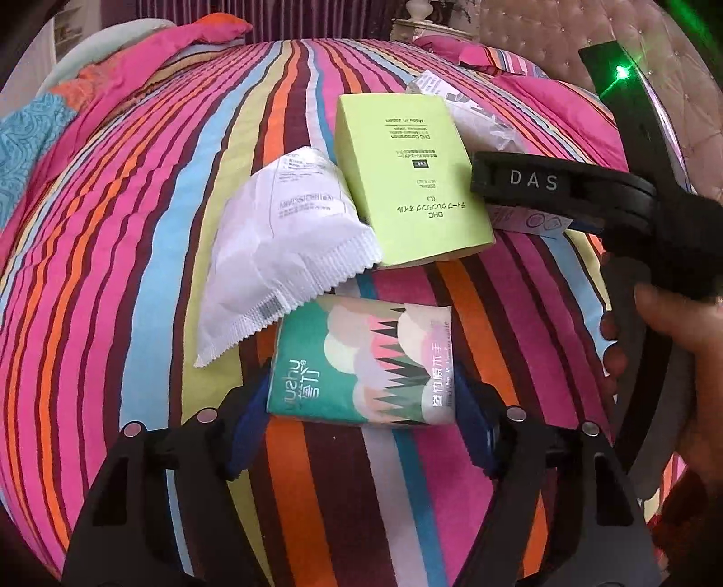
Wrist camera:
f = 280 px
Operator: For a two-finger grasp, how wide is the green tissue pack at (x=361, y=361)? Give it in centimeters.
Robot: About 6.6 centimeters, judging by the image.
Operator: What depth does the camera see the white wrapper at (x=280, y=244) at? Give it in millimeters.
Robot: It's 90 millimeters away.
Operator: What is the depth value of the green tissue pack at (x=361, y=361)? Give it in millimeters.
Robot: 97 millimeters.
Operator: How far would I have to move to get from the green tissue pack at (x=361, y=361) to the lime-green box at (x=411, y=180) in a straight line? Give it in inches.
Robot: I'd say 2.8 inches.
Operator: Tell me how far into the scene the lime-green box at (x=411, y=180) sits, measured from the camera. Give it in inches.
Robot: Maybe 4.0 inches.
